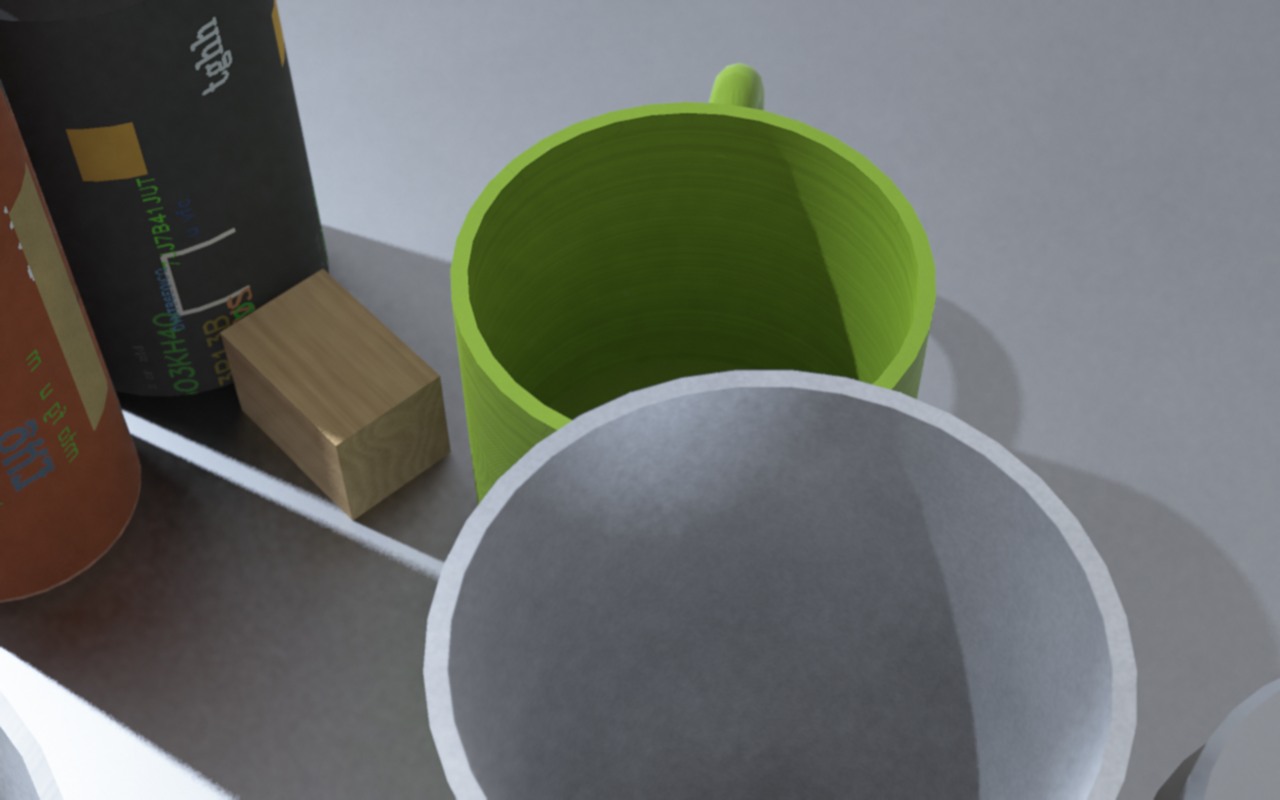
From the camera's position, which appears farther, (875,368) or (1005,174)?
(1005,174)

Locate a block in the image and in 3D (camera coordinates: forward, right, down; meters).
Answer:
[338, 392], at (0.369, -0.061, -0.002)

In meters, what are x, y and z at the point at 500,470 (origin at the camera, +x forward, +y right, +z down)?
(0.326, -0.025, 0.013)

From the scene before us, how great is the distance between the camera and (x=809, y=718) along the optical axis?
309mm

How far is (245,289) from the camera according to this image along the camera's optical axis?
0.379m

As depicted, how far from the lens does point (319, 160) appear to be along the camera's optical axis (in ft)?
1.468

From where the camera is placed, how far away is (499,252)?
0.343 meters

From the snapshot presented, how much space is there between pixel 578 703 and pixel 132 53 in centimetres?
14.0

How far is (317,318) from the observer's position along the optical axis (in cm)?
38.2

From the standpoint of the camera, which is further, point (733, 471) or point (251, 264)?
point (251, 264)

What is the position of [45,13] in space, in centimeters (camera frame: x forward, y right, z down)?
(31.3, -10.2, -6.6)

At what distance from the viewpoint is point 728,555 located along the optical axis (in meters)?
0.282

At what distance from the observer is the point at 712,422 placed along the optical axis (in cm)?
26.1

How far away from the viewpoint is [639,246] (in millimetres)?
373

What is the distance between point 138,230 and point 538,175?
0.080 m

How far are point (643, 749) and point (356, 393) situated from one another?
0.336ft

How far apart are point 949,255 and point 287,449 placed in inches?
6.24

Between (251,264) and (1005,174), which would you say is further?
(1005,174)
